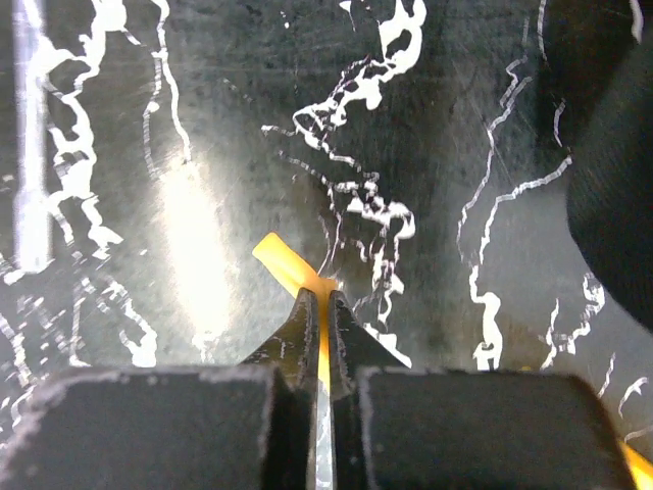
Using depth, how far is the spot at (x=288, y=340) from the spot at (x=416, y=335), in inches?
4.7 inches
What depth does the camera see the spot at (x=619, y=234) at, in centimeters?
12.5 centimeters
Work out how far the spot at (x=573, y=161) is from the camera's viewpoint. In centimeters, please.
16.1 centimeters
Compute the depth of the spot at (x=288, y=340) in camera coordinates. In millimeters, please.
95 millimeters
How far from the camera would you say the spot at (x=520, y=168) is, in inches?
6.4 inches
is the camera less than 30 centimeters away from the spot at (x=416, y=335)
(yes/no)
yes
